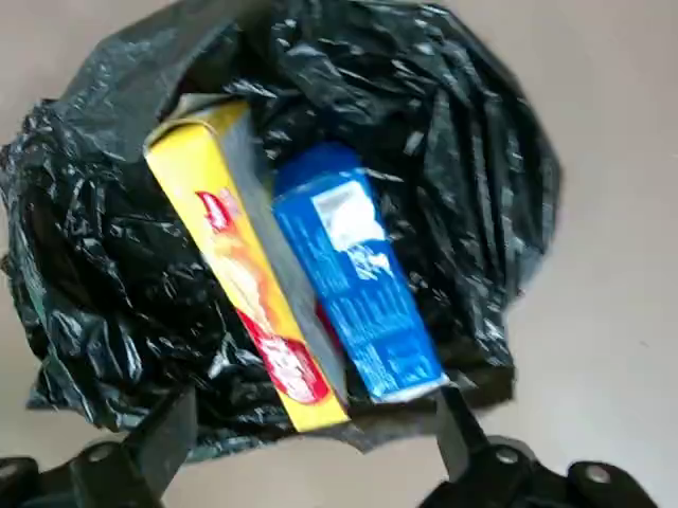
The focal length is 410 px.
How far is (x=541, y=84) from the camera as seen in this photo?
0.825 ft

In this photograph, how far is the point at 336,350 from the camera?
0.912ft

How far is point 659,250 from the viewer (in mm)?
312

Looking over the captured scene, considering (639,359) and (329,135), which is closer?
(329,135)

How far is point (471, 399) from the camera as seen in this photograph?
0.30m

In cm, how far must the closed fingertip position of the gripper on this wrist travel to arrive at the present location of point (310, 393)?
10.0

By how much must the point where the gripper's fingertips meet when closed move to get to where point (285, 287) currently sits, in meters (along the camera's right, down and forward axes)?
(-0.021, -0.036, 0.064)

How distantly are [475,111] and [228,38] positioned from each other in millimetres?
135

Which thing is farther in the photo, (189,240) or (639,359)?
(639,359)

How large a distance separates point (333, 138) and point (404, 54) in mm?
58

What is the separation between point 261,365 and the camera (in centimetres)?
35.0

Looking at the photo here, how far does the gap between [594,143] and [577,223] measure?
2.34 inches

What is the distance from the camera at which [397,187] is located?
0.26m

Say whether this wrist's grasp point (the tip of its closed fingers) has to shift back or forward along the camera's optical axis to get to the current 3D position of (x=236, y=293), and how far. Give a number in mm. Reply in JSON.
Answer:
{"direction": "forward", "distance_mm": 55}

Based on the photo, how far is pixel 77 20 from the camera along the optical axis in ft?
0.76

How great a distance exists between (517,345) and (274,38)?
310 mm

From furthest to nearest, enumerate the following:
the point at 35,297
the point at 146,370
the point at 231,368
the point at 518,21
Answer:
1. the point at 231,368
2. the point at 146,370
3. the point at 35,297
4. the point at 518,21

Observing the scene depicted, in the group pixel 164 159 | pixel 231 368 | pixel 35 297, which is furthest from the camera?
pixel 231 368

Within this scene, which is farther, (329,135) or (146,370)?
(146,370)

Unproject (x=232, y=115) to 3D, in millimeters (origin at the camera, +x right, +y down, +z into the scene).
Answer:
(-55, -73, 207)

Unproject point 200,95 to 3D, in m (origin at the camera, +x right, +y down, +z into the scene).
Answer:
(-0.066, -0.077, 0.193)

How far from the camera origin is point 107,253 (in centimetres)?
30.1

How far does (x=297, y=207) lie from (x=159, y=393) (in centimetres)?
21.3

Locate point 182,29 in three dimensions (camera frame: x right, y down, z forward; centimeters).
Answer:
(-7.4, -10.8, 19.0)

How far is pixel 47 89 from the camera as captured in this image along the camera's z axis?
0.25 m

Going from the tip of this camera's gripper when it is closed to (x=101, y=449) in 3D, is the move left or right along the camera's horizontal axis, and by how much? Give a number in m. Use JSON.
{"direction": "left", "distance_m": 0.049}

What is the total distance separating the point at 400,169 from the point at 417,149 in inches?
0.65
